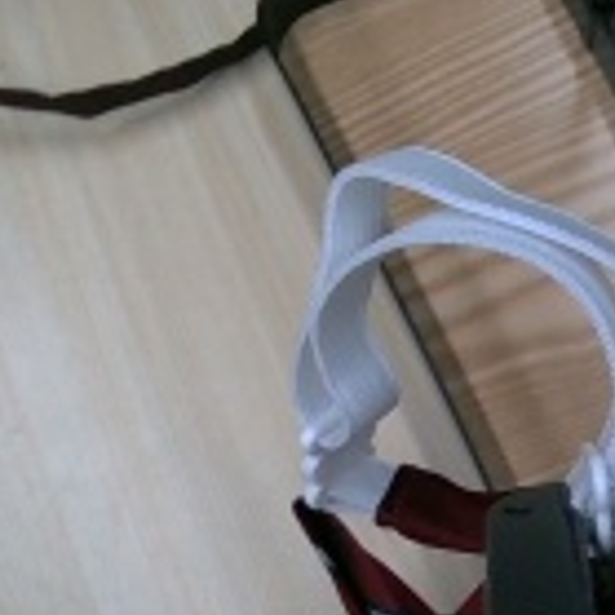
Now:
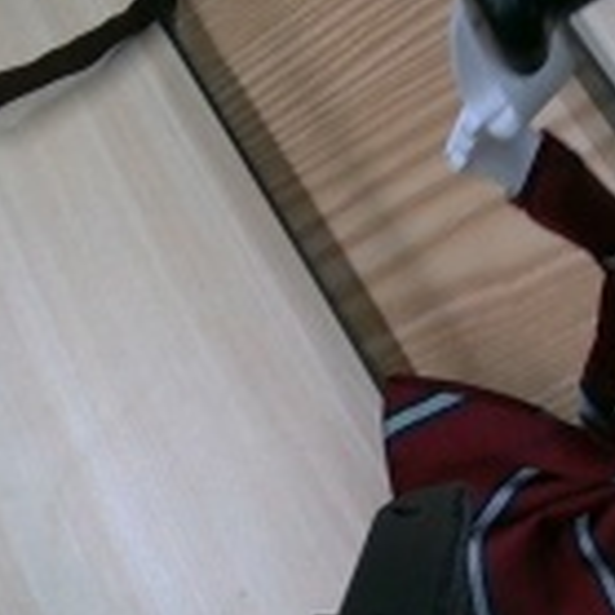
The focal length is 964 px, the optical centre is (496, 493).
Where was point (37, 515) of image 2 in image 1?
[101, 513]
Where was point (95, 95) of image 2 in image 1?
[189, 114]
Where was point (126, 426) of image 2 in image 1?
[197, 436]
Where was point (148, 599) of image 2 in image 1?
[206, 604]
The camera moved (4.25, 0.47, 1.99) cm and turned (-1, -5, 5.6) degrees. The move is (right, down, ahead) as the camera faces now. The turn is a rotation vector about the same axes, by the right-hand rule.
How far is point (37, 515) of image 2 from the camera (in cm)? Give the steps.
In image 1: (101, 513)
Lens distortion: small
With the camera's turn undone = (101, 513) rotated by (1, 5, -5.6) degrees = (199, 529)
Parallax in x = 199 - 37 = 162 px
Pixels from centre = 199 - 496 = -297 px
Depth = (focal length · move right - pixels from centre · move ahead) / parallax = (964 · 4.25 - (-297) · 1.99) / 162 = (4097 - (-591.03)) / 162 = 4688.03 / 162 = 28.9 cm
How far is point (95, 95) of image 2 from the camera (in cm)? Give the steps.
In image 1: (189, 114)
Lens distortion: small
With the camera's turn undone = (189, 114) rotated by (1, 5, -5.6) degrees = (242, 131)
Parallax in x = 242 - 95 = 147 px
Pixels from centre = 242 - 496 = -254 px
Depth = (focal length · move right - pixels from centre · move ahead) / parallax = (964 · 4.25 - (-254) · 1.99) / 147 = (4097 - (-505.46)) / 147 = 4602.46 / 147 = 31.3 cm
